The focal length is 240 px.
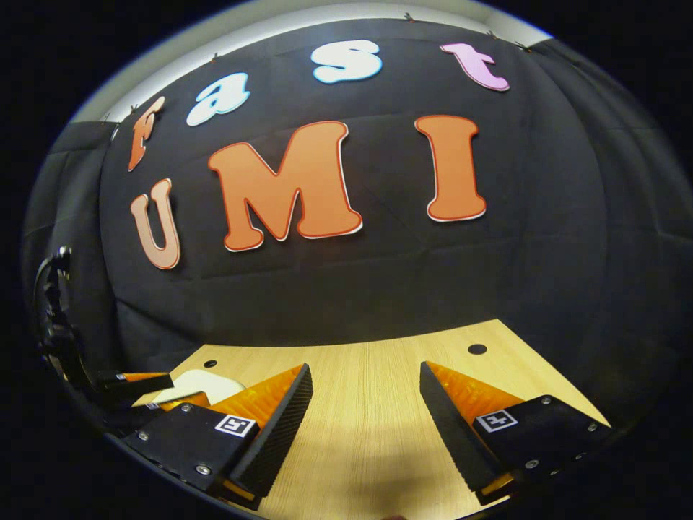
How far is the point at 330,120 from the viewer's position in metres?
0.43

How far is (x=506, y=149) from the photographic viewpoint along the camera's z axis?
0.42 m

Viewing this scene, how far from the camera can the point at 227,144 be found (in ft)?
1.50

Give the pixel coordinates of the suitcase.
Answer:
(198, 383)

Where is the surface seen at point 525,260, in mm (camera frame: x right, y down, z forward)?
(522, -4, 521)

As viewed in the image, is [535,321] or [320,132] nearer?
[320,132]

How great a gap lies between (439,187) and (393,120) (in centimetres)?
20.9

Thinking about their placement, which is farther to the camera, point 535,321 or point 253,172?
point 535,321

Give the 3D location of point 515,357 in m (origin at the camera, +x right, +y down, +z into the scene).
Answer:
(0.429, 0.282, 0.416)

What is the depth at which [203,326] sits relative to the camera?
0.64m

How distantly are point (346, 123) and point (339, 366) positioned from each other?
691 millimetres

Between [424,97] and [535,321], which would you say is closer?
[424,97]

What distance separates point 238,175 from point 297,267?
301mm

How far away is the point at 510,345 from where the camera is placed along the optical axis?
18.54 inches

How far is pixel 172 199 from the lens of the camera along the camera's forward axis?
1.661 feet

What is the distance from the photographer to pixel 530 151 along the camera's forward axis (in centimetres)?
40.8

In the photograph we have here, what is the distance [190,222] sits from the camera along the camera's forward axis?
525mm

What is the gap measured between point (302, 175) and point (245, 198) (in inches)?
6.04
